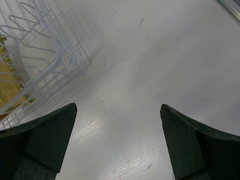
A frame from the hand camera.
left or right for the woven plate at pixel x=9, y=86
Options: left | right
left
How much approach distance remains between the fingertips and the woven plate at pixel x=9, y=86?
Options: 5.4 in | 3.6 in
5.4 in
